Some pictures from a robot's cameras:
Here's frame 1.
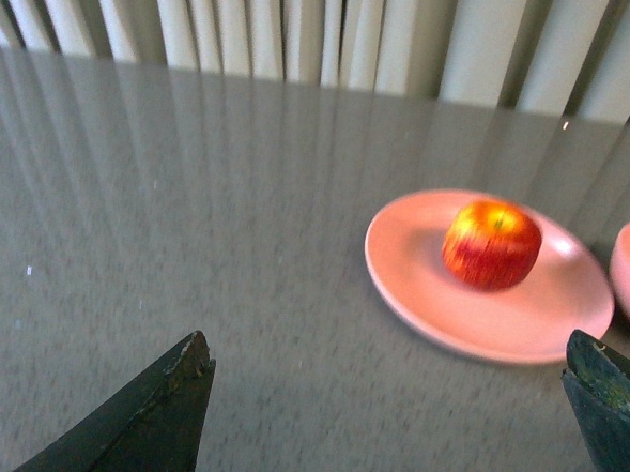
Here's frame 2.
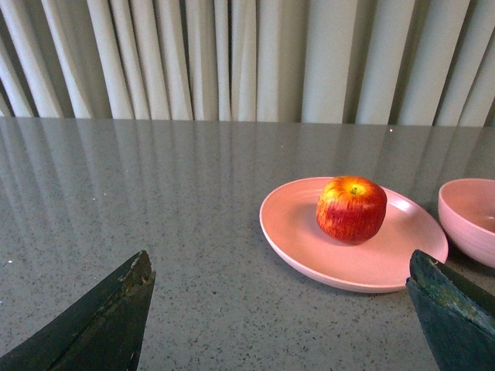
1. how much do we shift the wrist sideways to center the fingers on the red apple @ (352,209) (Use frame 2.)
Right: 3.7 inches.
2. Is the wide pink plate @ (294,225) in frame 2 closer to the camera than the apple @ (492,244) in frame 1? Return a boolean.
False
